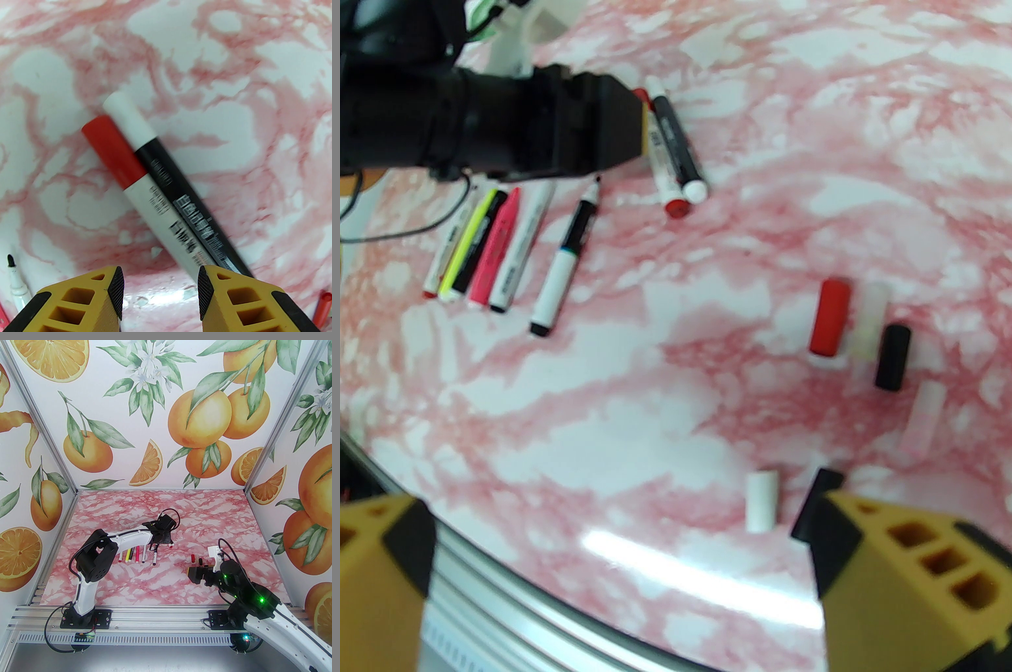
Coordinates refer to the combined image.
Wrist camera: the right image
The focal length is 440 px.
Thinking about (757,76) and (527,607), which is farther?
(757,76)

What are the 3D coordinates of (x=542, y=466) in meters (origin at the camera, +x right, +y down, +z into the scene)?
(-0.089, 0.089, 0.277)

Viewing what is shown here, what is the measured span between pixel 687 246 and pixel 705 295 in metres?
0.038

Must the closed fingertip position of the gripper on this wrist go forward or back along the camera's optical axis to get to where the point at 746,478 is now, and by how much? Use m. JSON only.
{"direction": "forward", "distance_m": 0.129}

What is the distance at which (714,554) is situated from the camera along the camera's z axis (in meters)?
0.214

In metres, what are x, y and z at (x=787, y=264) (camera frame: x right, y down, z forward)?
(0.065, -0.041, 0.245)

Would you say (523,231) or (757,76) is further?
(523,231)

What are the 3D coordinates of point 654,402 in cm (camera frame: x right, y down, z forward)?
(-1.2, 3.9, 25.6)

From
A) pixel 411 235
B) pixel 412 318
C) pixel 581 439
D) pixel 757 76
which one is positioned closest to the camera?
pixel 581 439

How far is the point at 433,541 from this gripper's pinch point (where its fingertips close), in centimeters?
5.0

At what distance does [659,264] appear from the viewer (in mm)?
283

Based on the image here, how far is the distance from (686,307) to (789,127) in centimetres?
14.5

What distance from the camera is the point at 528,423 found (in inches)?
11.53

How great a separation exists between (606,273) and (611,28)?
1.090 feet

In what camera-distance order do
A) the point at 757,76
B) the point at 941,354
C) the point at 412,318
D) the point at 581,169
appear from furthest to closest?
the point at 412,318 → the point at 757,76 → the point at 581,169 → the point at 941,354

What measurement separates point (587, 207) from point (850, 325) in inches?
8.14

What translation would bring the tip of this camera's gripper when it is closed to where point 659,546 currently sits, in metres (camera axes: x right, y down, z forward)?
(0.002, 0.075, 0.136)

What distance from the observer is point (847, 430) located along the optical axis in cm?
20.5

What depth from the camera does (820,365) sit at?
0.724 feet

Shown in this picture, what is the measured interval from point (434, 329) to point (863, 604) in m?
0.416

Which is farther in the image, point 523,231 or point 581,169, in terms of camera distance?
point 523,231

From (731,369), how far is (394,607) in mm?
204

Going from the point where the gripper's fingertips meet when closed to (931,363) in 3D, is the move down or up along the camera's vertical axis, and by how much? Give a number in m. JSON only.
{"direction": "up", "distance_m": 0.030}

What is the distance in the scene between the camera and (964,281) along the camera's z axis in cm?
19.4

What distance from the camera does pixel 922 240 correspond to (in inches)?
8.31

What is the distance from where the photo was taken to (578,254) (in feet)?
1.032

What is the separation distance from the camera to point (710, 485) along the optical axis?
0.743 feet
